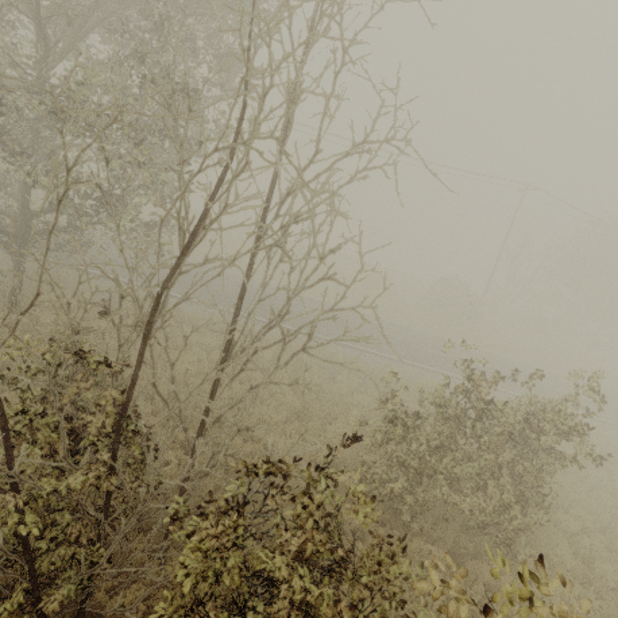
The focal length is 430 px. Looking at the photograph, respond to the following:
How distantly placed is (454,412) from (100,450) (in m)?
7.33

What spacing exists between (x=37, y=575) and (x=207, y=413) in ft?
9.26

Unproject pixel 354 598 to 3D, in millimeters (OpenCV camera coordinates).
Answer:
(464, 2883, 4278)

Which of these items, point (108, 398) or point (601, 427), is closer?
point (108, 398)

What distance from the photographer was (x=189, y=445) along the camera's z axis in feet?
23.2

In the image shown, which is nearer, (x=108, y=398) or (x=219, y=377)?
(x=108, y=398)

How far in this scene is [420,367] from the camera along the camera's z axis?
71.1ft

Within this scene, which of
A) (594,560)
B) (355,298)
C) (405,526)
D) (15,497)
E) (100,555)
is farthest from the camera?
(355,298)

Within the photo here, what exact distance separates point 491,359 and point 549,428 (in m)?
18.9

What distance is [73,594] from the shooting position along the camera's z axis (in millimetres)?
6021

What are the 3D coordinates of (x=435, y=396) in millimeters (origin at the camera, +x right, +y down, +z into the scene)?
(2962, 2025, 9852)

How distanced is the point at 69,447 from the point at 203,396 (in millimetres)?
7903

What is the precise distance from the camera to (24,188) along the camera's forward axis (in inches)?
537

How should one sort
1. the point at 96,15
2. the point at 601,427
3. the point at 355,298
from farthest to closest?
the point at 355,298, the point at 601,427, the point at 96,15

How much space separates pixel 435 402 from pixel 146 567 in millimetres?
7032

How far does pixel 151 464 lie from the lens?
18.8 feet

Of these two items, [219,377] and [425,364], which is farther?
[425,364]

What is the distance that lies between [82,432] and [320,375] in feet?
39.3

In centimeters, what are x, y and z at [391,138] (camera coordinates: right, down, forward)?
(125, -254, 634)

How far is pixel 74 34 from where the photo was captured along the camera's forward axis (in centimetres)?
1246
